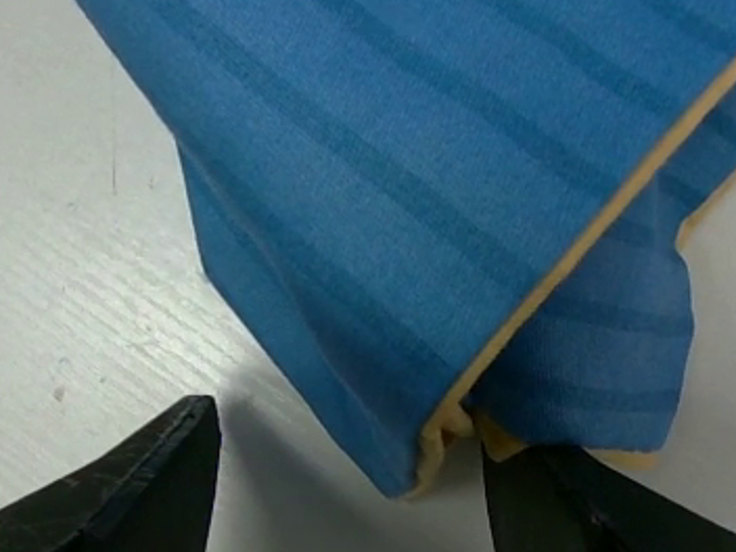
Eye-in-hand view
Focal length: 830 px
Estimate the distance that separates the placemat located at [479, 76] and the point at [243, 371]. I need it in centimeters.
about 7 cm
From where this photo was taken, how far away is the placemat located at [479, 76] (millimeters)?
about 133 mm
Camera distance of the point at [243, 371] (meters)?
about 0.16 m
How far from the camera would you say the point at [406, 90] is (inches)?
about 5 in
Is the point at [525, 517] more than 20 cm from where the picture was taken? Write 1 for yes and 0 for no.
0
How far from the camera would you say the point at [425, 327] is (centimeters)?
about 12 cm
